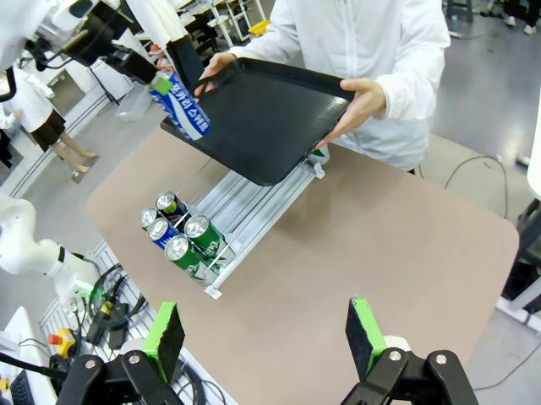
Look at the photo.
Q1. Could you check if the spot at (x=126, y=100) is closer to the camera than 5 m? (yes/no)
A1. yes

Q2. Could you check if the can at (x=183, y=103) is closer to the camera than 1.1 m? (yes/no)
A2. yes

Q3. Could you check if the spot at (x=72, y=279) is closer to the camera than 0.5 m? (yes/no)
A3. no

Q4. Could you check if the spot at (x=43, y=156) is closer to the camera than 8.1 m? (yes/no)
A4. yes

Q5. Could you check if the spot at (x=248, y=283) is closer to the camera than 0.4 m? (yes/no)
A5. no

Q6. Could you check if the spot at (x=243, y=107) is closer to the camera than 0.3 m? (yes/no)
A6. no

